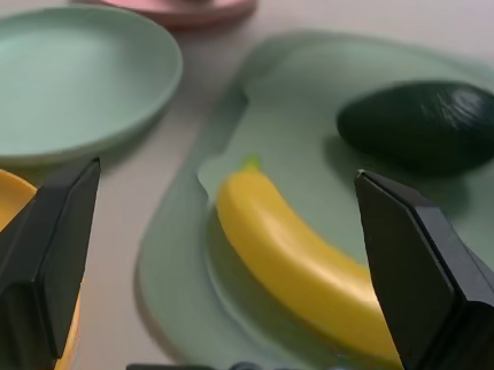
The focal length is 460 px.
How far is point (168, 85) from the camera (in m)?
0.33
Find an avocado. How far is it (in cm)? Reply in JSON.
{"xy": [432, 128], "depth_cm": 23.9}
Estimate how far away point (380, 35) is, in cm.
40.5
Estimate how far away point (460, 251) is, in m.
0.09
